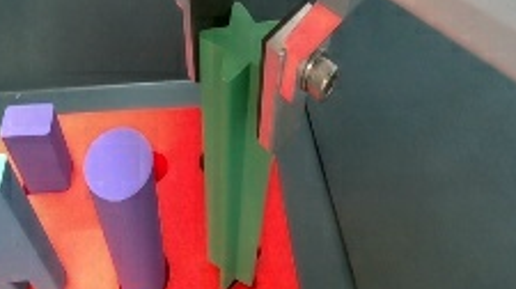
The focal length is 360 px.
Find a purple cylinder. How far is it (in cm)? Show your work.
Location: (118, 163)
Edge pixels: (100, 220), (157, 213)
Apparent size = √((157 - 100)² + (220 - 213)²) = 57 px
Real size ≈ 2.8 cm
Depth = focal length · real size / apparent size = 360 · 2.8 / 57 = 17.7 cm
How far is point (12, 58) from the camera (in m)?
0.364
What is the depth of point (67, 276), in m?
0.247
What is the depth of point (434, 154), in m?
0.287
